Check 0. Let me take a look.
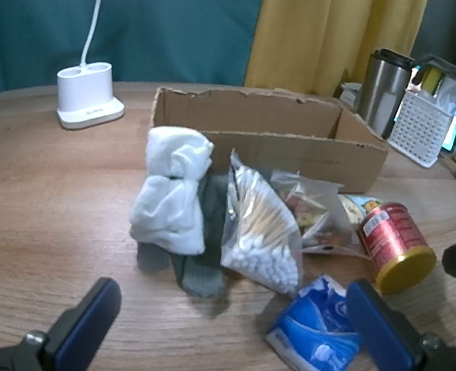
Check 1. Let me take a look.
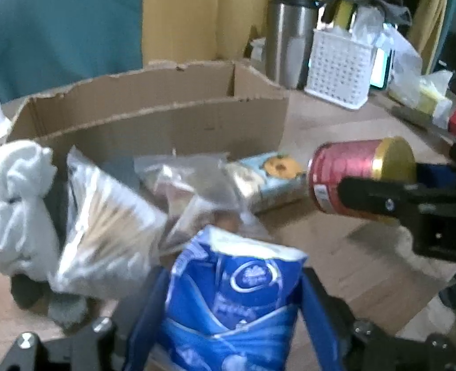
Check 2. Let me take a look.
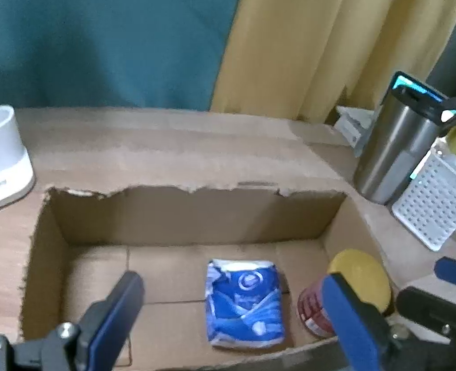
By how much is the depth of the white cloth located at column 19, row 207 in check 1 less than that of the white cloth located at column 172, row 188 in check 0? 55 mm
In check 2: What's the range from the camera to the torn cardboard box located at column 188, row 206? 207 mm
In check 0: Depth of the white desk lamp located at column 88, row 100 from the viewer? 367 mm
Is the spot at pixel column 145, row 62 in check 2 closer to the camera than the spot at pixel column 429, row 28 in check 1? yes
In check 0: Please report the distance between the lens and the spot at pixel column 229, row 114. 343 mm
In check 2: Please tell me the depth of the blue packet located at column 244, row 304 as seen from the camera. 190 mm
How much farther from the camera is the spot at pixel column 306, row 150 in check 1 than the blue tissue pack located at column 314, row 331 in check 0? 150 mm
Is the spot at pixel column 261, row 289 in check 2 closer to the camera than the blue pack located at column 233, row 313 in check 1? no
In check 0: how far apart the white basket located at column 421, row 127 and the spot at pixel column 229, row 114 337 mm
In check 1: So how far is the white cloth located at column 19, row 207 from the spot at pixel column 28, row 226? 13 mm
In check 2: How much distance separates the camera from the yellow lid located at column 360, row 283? 167 mm
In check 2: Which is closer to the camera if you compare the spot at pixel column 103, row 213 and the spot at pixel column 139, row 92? the spot at pixel column 103, row 213
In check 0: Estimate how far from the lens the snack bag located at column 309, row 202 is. 217 mm
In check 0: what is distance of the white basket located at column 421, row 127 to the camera 381 mm
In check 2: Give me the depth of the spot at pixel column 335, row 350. 187 mm
